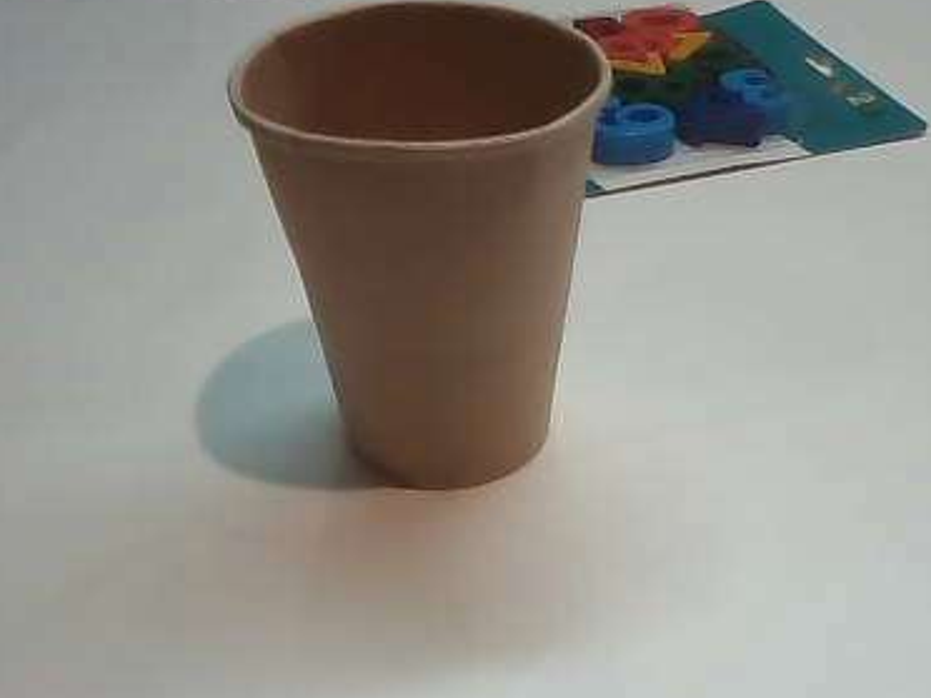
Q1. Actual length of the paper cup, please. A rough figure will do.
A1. 11 centimeters

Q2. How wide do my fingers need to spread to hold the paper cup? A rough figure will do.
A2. 6 centimeters

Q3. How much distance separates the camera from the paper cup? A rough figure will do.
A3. 23 centimeters

